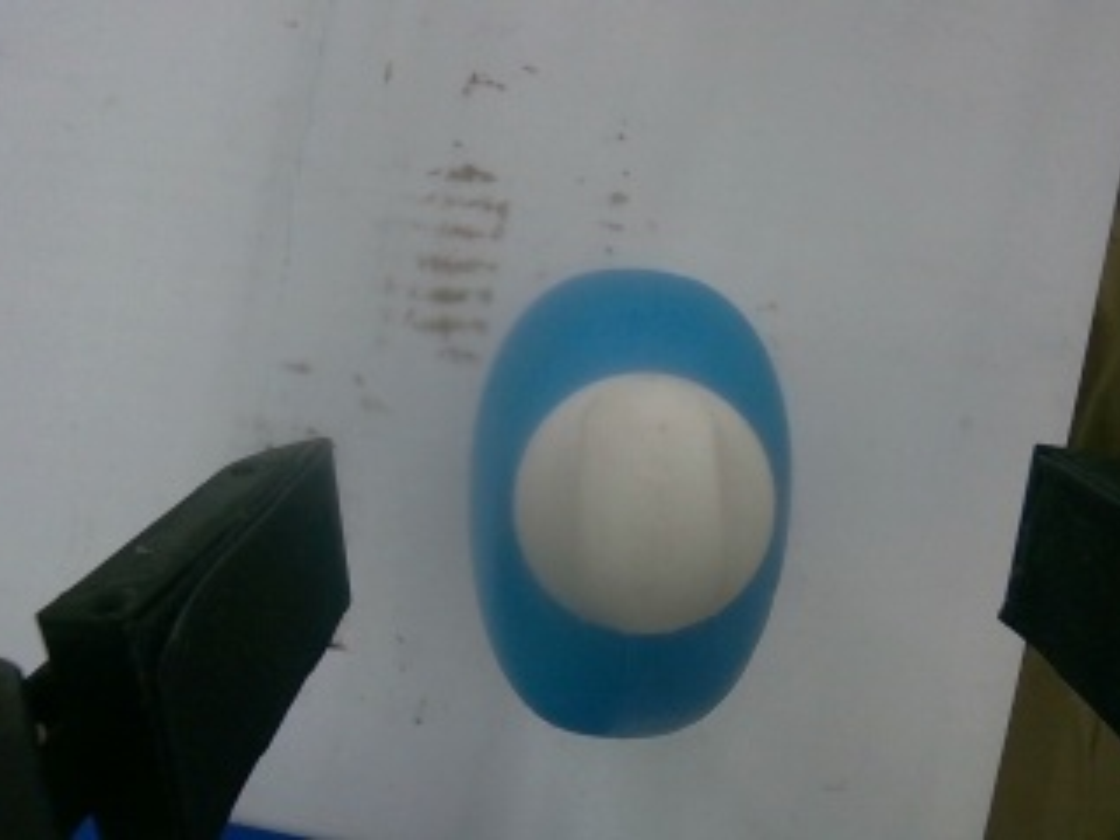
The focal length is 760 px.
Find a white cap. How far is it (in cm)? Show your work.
Position in the image: (645, 502)
Edges: (516, 502), (775, 502)
Apparent span = 775 - 516 = 259 px
Real span ~ 3.2 cm
Distance from the camera = focal length * real span / apparent span = 760 * 3.2 / 259 = 9.4 cm
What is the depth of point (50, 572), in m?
0.280
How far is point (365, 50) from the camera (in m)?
0.276
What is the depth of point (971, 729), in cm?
28.8
